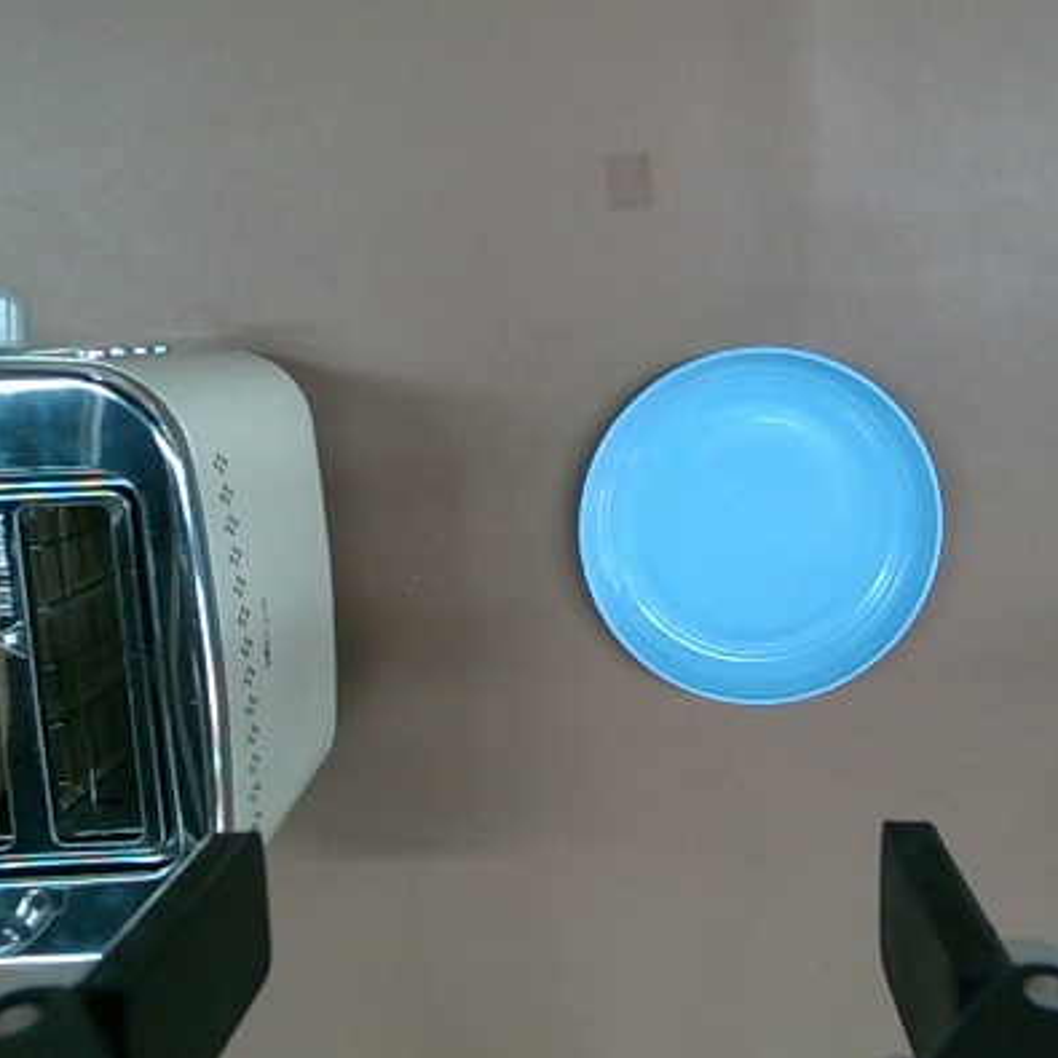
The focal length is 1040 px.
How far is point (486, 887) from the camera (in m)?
0.616
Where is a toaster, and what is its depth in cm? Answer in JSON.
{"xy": [129, 486], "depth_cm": 39.5}
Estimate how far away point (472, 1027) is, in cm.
62.8
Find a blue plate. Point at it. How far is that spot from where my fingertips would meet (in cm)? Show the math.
Where the fingertips would meet: pixel (580, 850), depth ≈ 16.4 cm
Blue plate: pixel (759, 515), depth ≈ 58.3 cm
Forward = object depth - fingertip depth = 58.3 - 16.4 = 41.9 cm
Right of the fingertips ≈ 7.4 cm
Down from the fingertips ≈ -3.0 cm
Straight-line distance = √(forward² + right² + down²) = √(41.9² + 7.4² + (-3.0)²) = 42.7 cm
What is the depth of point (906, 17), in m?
0.554
